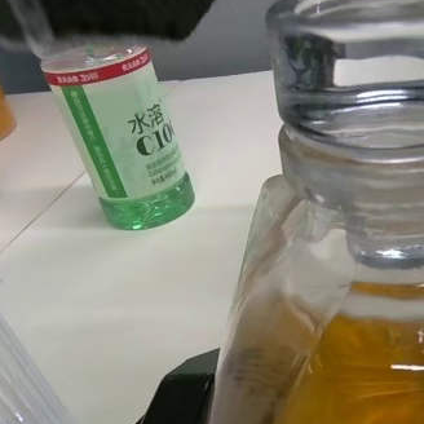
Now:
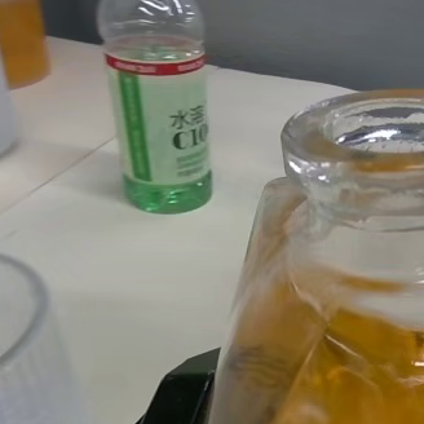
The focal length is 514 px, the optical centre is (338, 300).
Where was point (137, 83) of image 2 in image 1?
[84, 94]
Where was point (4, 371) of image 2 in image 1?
out of view
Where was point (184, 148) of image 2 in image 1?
[151, 153]
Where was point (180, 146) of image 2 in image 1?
[146, 152]
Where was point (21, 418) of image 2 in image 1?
out of view
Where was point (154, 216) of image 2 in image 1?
[138, 233]
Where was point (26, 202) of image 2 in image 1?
[8, 250]
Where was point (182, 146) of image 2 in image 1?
[149, 152]
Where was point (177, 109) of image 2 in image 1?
[133, 112]
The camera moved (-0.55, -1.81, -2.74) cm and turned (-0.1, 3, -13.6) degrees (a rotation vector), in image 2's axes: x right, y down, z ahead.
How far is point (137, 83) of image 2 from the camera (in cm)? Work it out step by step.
In image 1: (84, 94)
Lens distortion: small
Without the rotation = (84, 94) rotated by (0.1, -3, 13.6) degrees = (108, 29)
Disparity in y = 29 − 83 = -54 px
Pixels from centre = 29 − 300 = -271 px
Depth = (focal length × move down − pixels from centre × move ahead) / disparity = (514 × (-1.81) − (-271) × (-2.74)) / (-54) = (-930.34 − 742.54) / (-54) = -1672.88 / (-54) = 31.0 cm
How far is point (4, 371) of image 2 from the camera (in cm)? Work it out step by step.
In image 1: out of view, so can't triangulate
Depth by eye ≈ 12.9 cm
